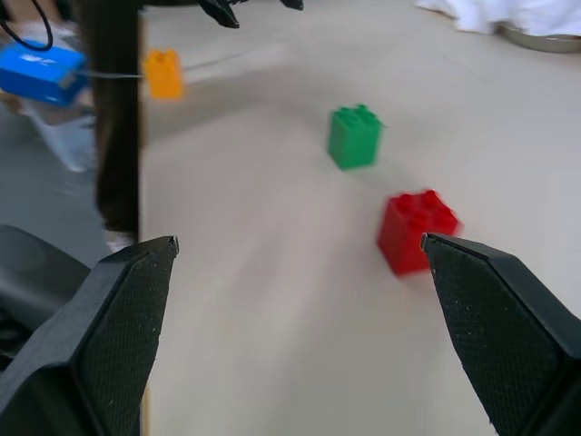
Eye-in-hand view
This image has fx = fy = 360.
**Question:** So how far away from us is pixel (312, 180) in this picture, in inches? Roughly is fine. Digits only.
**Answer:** 11

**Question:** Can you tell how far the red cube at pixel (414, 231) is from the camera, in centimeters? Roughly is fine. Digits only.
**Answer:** 19

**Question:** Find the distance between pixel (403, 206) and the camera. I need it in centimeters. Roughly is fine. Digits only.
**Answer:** 20

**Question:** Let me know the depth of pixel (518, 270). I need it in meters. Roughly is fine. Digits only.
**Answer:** 0.07

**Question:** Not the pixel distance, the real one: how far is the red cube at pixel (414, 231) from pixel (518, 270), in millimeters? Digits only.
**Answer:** 117

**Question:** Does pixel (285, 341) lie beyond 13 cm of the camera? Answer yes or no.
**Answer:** Yes

